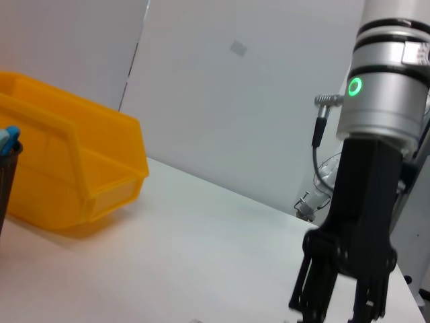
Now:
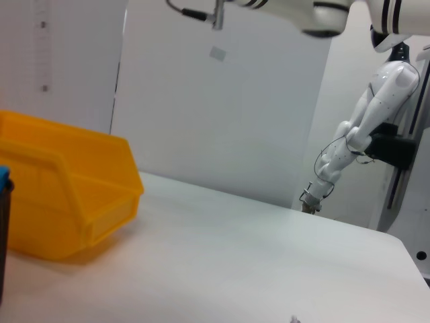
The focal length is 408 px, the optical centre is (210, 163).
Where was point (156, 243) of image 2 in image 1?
[154, 229]
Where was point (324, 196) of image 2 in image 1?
[318, 208]
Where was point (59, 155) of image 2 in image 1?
[72, 124]
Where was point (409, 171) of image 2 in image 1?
[407, 194]
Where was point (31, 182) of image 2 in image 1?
[39, 148]
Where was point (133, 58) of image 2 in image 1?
[152, 41]
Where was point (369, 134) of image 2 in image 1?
hidden
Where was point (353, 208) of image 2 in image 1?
hidden
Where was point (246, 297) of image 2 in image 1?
[239, 293]
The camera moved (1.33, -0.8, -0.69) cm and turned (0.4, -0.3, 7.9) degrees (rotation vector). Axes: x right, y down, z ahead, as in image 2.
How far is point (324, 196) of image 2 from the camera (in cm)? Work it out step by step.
In image 1: (318, 208)
Lens distortion: small
With the camera's turn undone = (318, 208) rotated by (-0.4, 0.3, -7.9) degrees = (326, 195)
Disparity in x = 326 − 324 = 2 px, too small to triangulate
Estimated depth ≈ 209.5 cm
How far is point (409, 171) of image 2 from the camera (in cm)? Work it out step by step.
In image 1: (407, 194)
Lens distortion: small
With the camera's turn undone = (407, 194) rotated by (-0.4, 0.3, -7.9) degrees = (412, 169)
Disparity in x = 412 − 409 = 3 px, too small to triangulate
Estimated depth ≈ 197.0 cm
